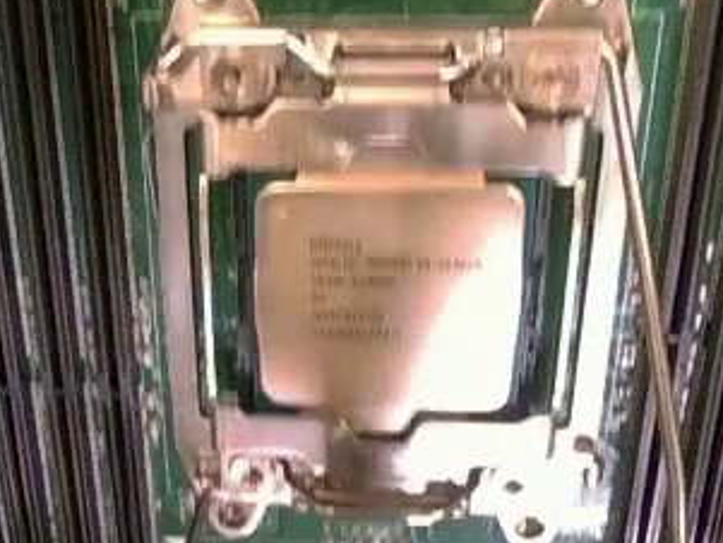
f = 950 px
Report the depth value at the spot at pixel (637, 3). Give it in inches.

about 5.8 inches

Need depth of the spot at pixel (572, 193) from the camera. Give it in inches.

about 6.0 inches

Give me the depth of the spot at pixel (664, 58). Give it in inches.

about 5.9 inches

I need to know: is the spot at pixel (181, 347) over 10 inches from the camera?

no

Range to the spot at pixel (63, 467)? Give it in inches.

about 6.8 inches

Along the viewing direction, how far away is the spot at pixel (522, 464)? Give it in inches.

about 6.5 inches

